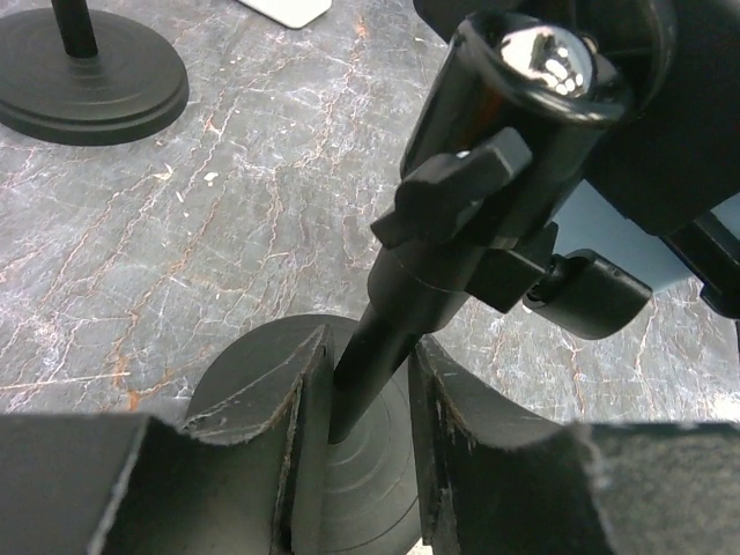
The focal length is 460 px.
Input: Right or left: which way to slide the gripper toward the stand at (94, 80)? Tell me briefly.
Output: From what I can see, left.
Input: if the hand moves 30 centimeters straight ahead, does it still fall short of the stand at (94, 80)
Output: nope
